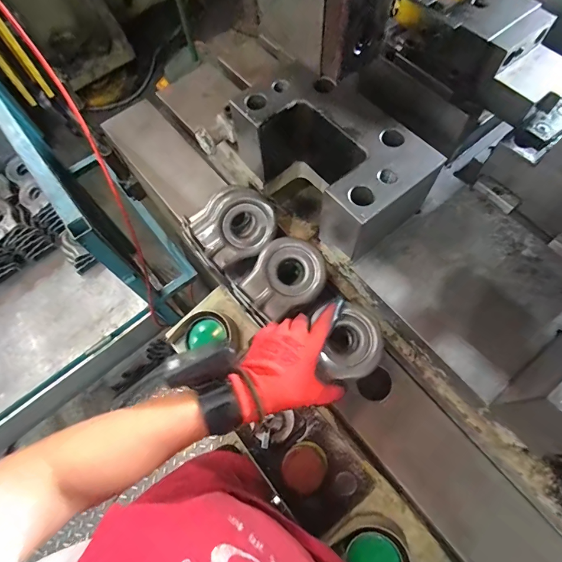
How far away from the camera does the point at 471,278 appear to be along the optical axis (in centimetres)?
44.7

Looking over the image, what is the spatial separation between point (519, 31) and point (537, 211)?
209 millimetres

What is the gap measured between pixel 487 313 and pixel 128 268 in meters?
0.74

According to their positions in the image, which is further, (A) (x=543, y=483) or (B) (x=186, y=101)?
(B) (x=186, y=101)

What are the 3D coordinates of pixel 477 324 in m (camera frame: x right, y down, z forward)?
(0.234, 0.052, 0.430)

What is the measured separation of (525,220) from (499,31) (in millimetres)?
226

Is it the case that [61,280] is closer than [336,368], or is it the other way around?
[336,368]

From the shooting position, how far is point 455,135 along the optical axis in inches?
18.49

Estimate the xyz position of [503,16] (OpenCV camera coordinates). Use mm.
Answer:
(258, -306, 418)

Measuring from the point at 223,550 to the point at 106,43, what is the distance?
268.9 centimetres

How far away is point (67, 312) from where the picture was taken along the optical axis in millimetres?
1014

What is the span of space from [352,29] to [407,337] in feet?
1.12

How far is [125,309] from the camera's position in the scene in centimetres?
101.3

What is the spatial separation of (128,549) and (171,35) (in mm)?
2622

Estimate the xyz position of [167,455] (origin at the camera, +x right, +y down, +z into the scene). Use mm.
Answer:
(-108, 167, 345)

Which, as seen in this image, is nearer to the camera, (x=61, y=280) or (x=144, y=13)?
(x=61, y=280)

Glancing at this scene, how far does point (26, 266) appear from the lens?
1.05 meters

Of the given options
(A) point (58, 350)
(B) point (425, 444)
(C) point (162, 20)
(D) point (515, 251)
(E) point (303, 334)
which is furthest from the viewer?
(C) point (162, 20)

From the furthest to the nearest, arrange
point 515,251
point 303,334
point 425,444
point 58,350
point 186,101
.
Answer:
1. point 58,350
2. point 186,101
3. point 425,444
4. point 515,251
5. point 303,334

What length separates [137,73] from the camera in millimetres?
2288

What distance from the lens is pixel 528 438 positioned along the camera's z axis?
1.222 ft

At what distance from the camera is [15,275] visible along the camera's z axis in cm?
103.6

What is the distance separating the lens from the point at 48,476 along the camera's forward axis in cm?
30.5
